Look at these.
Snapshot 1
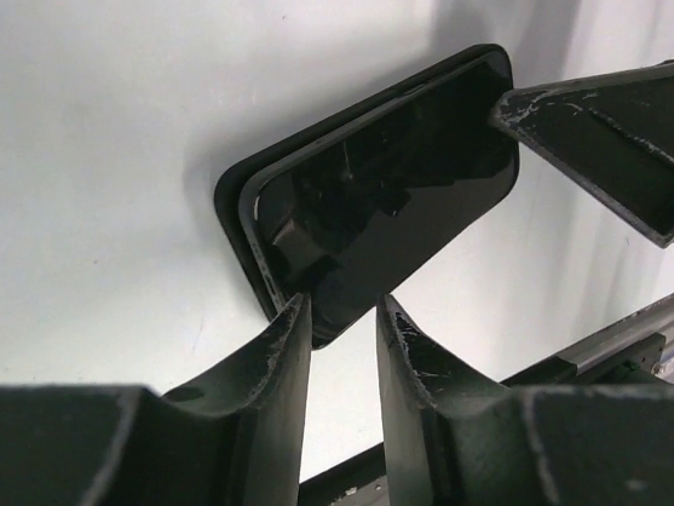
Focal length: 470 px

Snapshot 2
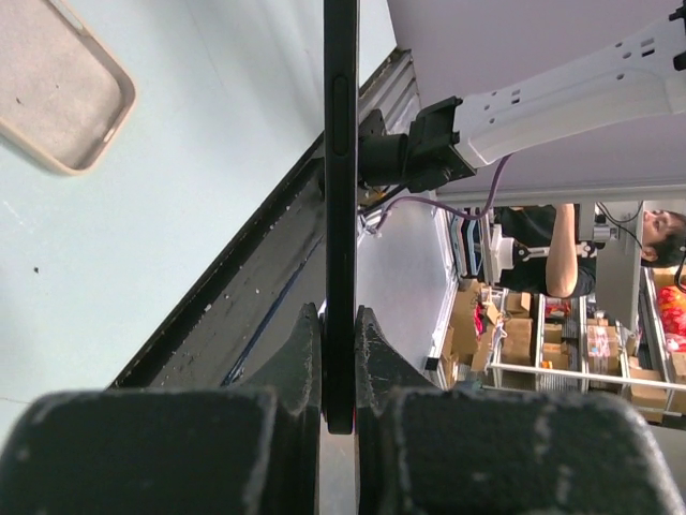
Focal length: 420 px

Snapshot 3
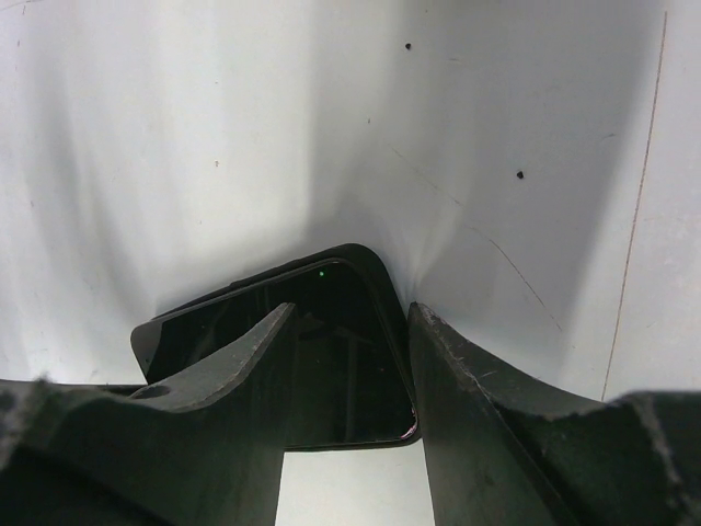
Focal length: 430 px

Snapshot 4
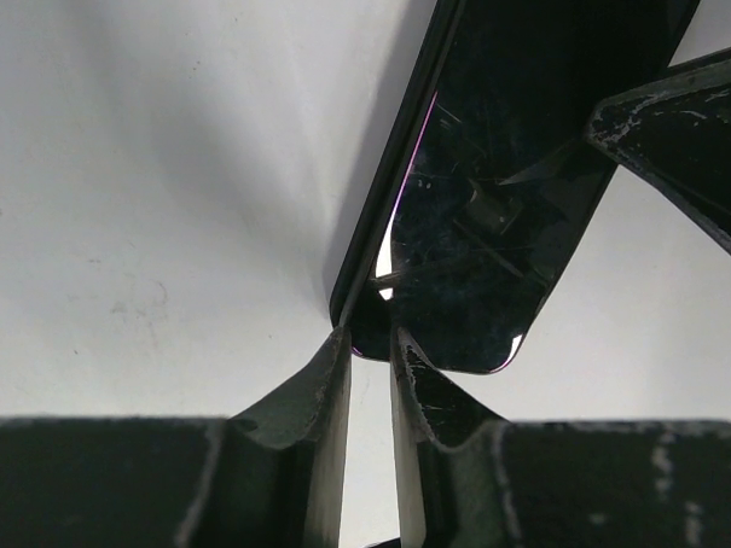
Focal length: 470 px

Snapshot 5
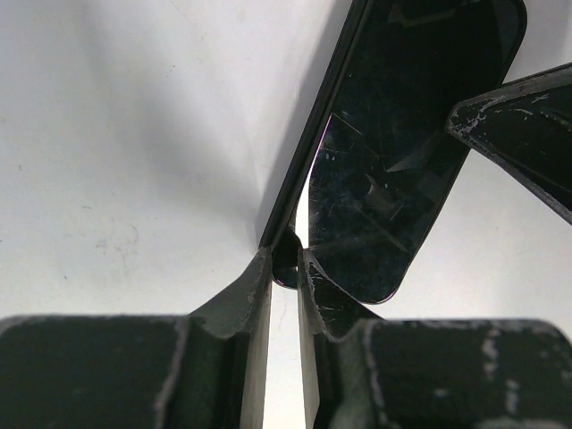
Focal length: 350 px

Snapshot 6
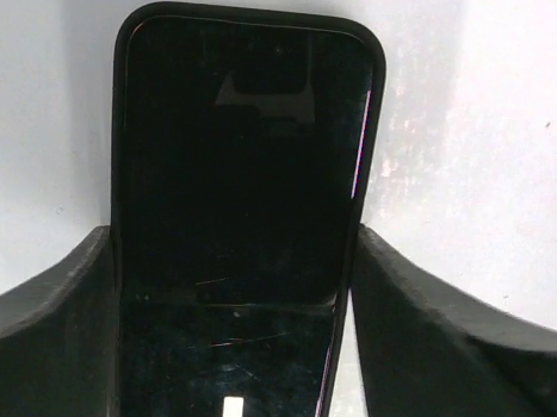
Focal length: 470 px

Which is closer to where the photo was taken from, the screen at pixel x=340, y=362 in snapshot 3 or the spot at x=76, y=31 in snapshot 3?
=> The screen at pixel x=340, y=362 in snapshot 3.
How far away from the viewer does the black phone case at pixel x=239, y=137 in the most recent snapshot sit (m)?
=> 0.139 m.
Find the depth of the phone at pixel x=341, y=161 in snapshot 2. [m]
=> 0.103 m.
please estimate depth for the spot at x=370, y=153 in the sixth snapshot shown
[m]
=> 0.145 m.
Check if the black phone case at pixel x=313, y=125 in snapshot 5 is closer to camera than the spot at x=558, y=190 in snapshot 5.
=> No.
